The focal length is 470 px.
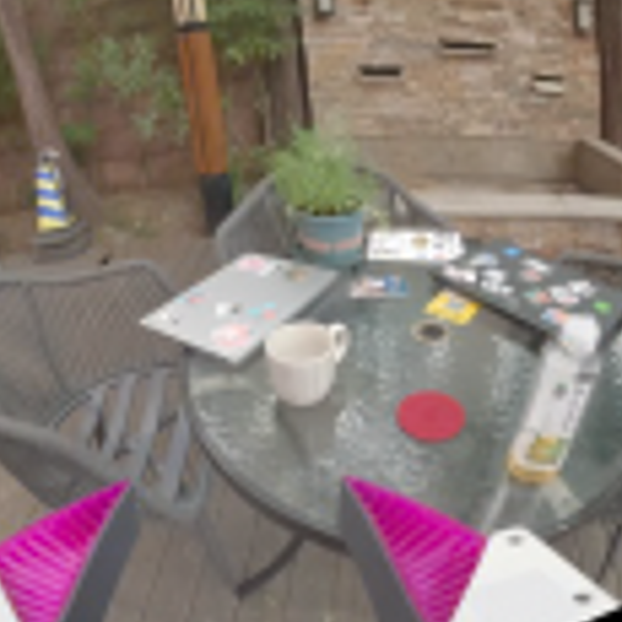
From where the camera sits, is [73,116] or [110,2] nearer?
[110,2]

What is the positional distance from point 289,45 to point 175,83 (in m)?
0.835

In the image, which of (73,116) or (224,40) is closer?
(224,40)

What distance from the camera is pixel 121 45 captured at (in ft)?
7.697

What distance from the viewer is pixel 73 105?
289.8 cm

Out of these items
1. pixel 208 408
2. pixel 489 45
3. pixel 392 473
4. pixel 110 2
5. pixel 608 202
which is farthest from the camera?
pixel 489 45

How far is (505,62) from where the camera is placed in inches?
113.04

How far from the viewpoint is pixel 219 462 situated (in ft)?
1.791

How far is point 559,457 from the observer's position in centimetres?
47.1

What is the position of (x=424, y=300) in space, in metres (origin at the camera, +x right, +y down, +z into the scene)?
(0.208, -0.019, 0.845)

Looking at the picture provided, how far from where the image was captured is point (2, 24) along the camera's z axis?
2171mm

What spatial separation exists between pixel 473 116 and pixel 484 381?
3.045 metres

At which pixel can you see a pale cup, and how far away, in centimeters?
(311, 365), 57.1 centimeters

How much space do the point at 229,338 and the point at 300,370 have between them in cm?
19.8

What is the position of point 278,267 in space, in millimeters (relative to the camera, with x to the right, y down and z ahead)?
(-63, -86, 939)

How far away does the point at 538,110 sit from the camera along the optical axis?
9.943ft

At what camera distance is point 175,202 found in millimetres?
3301

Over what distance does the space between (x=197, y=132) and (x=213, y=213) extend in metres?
0.525
